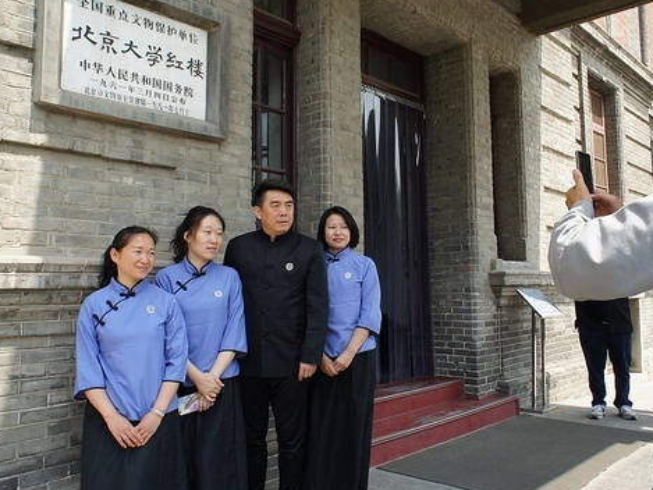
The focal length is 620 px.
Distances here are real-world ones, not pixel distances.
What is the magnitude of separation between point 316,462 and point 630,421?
13.1 feet

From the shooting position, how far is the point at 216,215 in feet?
11.2

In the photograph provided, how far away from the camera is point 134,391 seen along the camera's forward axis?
283 centimetres

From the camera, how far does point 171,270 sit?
3.32 meters

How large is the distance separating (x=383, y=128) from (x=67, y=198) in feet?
11.7

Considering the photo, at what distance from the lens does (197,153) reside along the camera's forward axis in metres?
3.91

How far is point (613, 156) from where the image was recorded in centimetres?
983

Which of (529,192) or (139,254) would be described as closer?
(139,254)

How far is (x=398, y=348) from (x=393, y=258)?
0.90 metres

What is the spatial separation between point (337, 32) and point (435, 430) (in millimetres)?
3411

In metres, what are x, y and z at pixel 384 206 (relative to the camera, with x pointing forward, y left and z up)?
(6.14, -0.58, 0.38)

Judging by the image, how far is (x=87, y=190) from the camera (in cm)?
342

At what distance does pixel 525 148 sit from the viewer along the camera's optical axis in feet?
23.6

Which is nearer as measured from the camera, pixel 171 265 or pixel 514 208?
pixel 171 265

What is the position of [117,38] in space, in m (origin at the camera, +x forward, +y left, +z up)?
(3.55, 1.17, 1.16)

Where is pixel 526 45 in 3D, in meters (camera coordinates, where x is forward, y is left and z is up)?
(7.41, -2.45, 2.44)

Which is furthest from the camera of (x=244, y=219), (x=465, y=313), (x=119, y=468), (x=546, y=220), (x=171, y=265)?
(x=546, y=220)

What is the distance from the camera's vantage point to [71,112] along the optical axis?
3354mm

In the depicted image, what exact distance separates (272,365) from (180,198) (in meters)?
1.17

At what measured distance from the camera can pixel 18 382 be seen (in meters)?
3.09

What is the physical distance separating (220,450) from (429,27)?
15.0ft

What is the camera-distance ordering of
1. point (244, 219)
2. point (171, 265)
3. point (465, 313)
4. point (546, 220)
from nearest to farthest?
point (171, 265) → point (244, 219) → point (465, 313) → point (546, 220)

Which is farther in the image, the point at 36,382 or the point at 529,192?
the point at 529,192
